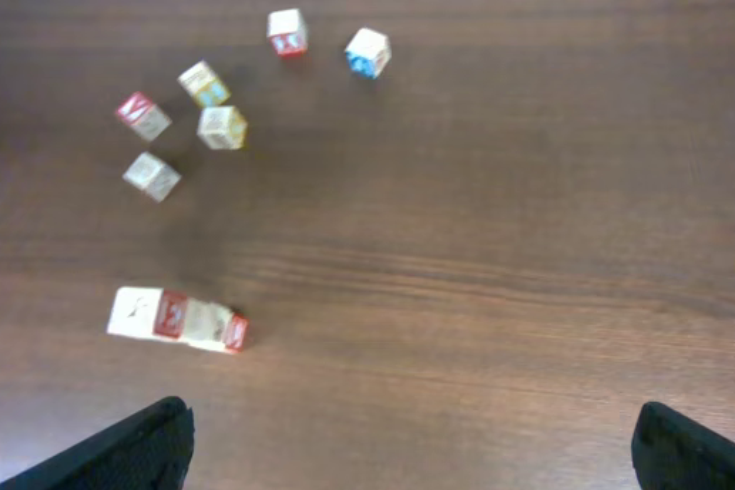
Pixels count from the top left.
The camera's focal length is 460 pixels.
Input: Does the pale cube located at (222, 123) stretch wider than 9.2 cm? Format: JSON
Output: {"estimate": false}
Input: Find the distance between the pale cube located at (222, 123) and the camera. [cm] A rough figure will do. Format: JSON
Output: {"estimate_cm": 44}
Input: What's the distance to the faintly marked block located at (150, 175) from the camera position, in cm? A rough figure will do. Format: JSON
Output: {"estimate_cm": 43}
